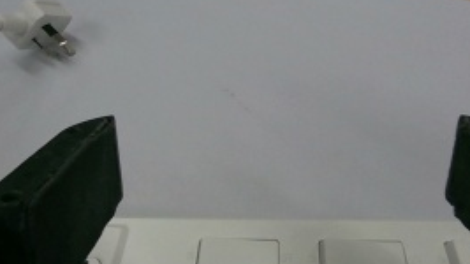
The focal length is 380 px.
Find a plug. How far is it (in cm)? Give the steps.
Location: (36, 23)
Edges: (2, 27), (64, 27)
Size in the image = 64 - 2 = 62 px
Actual size ≈ 4.1 cm
Depth = focal length * actual size / size in the image = 380 * 4.1 / 62 = 25.1 cm
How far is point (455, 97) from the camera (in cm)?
21.3
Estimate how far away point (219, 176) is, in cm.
19.0
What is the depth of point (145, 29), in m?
0.29
